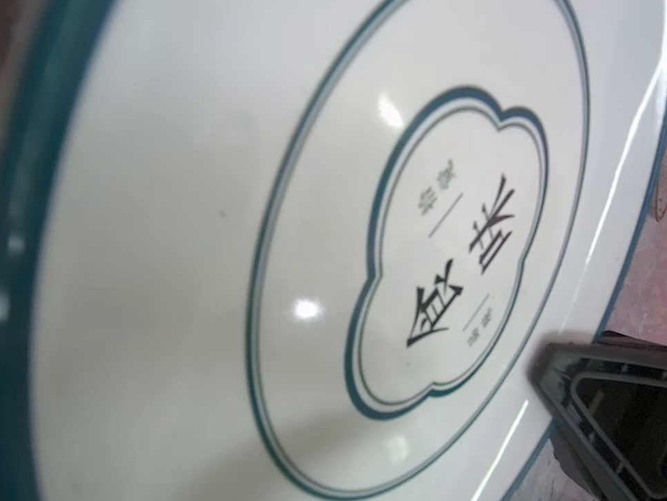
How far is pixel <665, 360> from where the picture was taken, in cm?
15.6 cm, roughly.
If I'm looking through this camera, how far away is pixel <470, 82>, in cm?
Maybe 9.4 cm.
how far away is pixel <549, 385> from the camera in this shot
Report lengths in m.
Roughly 0.154 m.
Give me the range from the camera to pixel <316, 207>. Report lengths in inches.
About 3.0 in from the camera.
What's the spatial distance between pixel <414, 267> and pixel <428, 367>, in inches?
Around 1.2 in, point to point.
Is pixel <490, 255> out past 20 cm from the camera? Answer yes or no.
no
